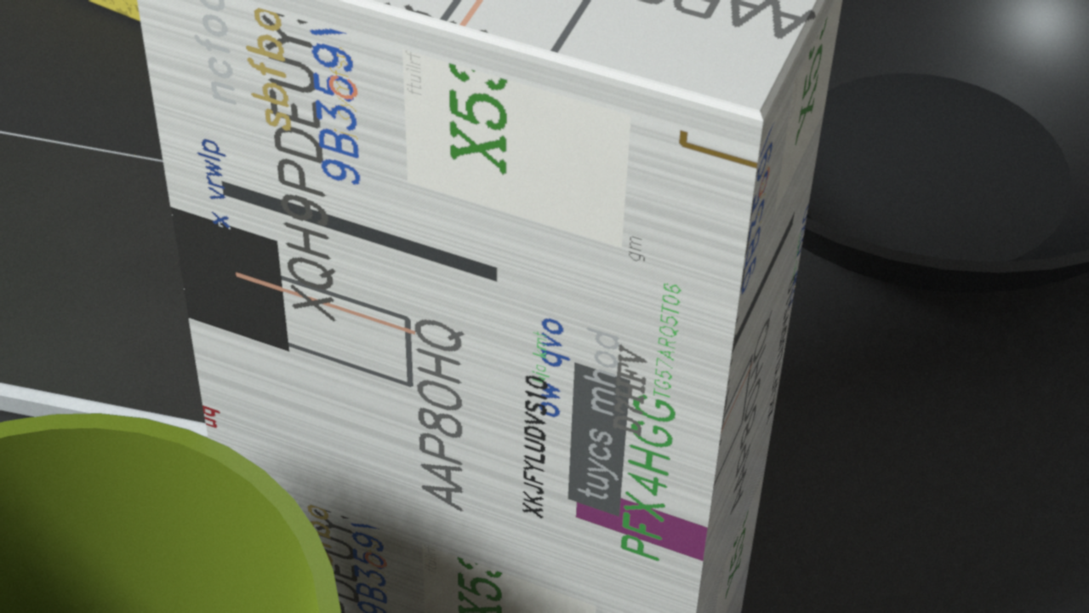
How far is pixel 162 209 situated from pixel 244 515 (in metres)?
0.164

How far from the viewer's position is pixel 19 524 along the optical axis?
31.5 centimetres

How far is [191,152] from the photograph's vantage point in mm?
291

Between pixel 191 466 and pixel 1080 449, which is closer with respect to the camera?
pixel 191 466

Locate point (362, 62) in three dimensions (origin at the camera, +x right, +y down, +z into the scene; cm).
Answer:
(-2.4, -3.2, 26.4)

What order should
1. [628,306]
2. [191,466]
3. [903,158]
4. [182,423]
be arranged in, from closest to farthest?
1. [628,306]
2. [191,466]
3. [182,423]
4. [903,158]

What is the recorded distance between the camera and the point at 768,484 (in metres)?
0.414

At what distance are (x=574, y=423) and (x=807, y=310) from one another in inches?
6.26

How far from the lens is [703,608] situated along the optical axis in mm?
328

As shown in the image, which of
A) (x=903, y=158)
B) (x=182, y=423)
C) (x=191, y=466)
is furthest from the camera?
(x=903, y=158)

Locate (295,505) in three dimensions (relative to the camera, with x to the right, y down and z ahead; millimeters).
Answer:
(-37, 30, 296)

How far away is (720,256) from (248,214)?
0.075m

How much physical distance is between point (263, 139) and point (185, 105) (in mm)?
12

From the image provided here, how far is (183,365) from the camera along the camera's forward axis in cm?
42.2

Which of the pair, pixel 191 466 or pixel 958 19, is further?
pixel 958 19

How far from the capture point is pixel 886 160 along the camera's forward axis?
0.476 meters

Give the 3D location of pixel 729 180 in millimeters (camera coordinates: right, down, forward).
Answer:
(23, -16, 253)

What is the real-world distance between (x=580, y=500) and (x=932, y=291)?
0.166 metres

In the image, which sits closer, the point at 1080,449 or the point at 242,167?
the point at 242,167

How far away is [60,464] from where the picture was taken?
0.310 m

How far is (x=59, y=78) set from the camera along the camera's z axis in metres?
0.496

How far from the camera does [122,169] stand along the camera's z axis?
462 millimetres

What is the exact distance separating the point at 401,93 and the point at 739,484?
0.097 m
